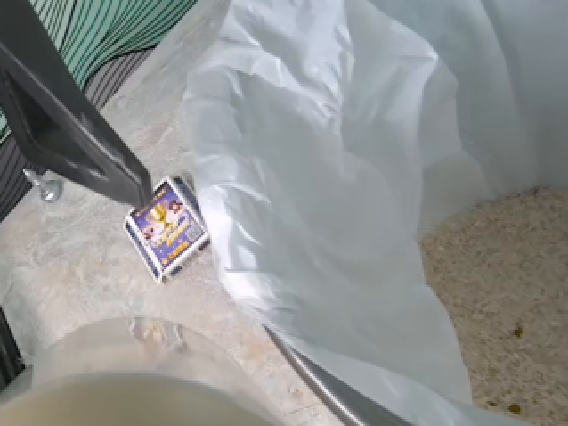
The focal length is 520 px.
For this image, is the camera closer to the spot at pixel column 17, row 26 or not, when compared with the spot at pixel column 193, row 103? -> Yes.
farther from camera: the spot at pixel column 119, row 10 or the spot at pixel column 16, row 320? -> spot at pixel column 119, row 10
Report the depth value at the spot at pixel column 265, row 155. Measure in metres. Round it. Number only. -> 0.19
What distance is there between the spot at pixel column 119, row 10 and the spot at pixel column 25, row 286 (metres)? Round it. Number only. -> 0.37
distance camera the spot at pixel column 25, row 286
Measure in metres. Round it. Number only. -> 0.59
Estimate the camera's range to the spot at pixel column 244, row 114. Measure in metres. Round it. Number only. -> 0.19
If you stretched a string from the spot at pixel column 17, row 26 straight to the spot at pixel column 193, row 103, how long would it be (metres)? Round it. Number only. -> 0.07
